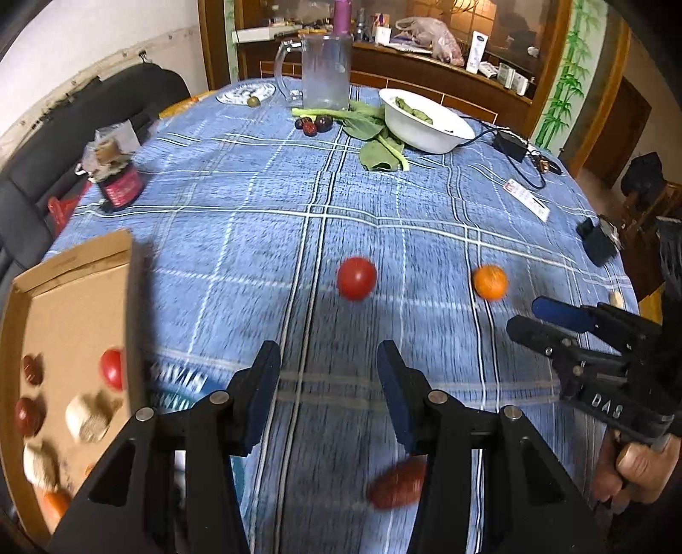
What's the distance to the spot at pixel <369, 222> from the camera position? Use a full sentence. From where the picture was taken, the spot at pixel <369, 222> is about 23.9 cm away.
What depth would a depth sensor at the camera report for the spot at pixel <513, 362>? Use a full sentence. In camera coordinates, the spot at pixel <513, 362> has a depth of 17.3 cm.
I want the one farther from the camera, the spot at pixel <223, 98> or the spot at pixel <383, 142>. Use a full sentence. For the spot at pixel <223, 98> versus the spot at pixel <383, 142>, the deeper object is the spot at pixel <223, 98>.
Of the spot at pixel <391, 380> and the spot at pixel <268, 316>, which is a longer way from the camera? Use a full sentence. Of the spot at pixel <391, 380> and the spot at pixel <268, 316>, the more distant from the viewpoint is the spot at pixel <268, 316>.
